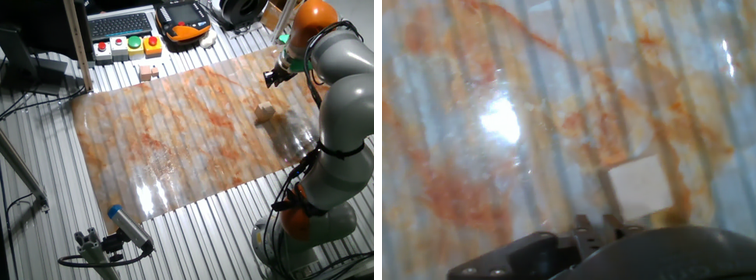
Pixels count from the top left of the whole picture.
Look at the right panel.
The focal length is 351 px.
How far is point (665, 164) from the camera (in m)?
0.450
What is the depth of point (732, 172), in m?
0.452
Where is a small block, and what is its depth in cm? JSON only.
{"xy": [640, 185], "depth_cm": 38.5}
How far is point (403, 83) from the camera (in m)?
0.448
